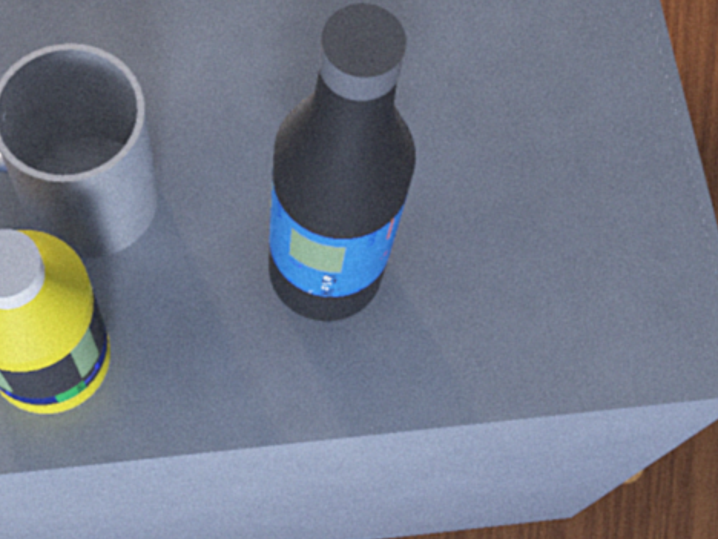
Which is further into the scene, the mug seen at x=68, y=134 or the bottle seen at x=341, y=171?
The mug is the farther one.
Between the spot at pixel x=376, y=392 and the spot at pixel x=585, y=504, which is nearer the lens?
It's the spot at pixel x=376, y=392.
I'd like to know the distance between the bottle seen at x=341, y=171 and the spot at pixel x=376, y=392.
Close to 17.3 cm.
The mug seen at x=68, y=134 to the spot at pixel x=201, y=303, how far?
Looks like 11.5 cm.
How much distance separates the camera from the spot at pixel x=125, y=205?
It's about 60.9 cm away.
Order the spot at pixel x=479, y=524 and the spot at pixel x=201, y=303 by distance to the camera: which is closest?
The nearer one is the spot at pixel x=201, y=303.
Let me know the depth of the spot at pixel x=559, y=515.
It's about 99.8 cm away.
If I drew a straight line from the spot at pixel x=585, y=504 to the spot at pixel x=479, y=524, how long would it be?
8.5 cm or so.
